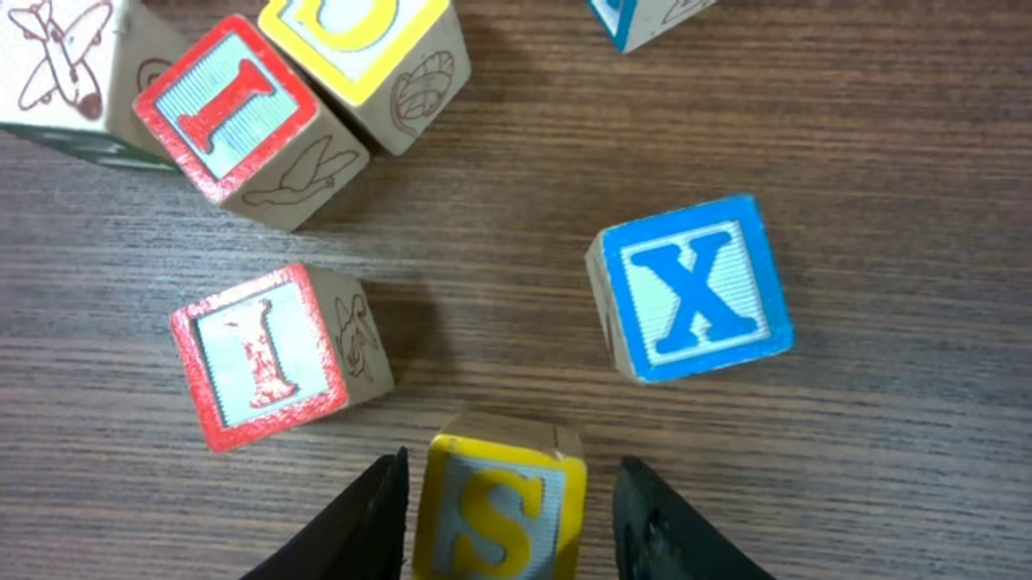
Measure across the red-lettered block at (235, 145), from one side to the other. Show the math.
Real size ≈ 3.0 cm
Edges: (194, 183), (304, 83)
Size in pixels = √((304 − 194)² + (183 − 83)²) = 149 px
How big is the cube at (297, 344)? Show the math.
Real size ≈ 3.9 cm
Edges: (189, 382), (372, 318)
Size in pixels = √((372 − 189)² + (382 − 318)²) = 194 px
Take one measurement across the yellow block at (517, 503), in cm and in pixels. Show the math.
Real size ≈ 3.0 cm
Edges: (423, 493), (583, 510)
Size in pixels = √((583 − 423)² + (510 − 493)²) = 161 px
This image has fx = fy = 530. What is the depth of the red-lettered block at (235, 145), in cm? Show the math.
Depth = focal length × real size / size in pixels = 530 × 3.0 / 149 = 10.7 cm
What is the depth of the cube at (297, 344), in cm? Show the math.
Depth = focal length × real size / size in pixels = 530 × 3.9 / 194 = 10.7 cm
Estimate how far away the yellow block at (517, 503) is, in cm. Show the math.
Depth = focal length × real size / size in pixels = 530 × 3.0 / 161 = 9.9 cm
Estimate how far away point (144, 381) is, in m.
0.135
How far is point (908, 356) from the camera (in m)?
0.124
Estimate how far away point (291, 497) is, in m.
0.130
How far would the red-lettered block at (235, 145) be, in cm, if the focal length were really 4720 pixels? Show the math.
Depth = focal length × real size / size in pixels = 4720 × 3.0 / 149 = 95.0 cm
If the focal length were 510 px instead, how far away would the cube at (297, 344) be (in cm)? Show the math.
Depth = focal length × real size / size in pixels = 510 × 3.9 / 194 = 10.3 cm
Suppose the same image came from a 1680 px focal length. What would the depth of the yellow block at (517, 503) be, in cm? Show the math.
Depth = focal length × real size / size in pixels = 1680 × 3.0 / 161 = 31.3 cm
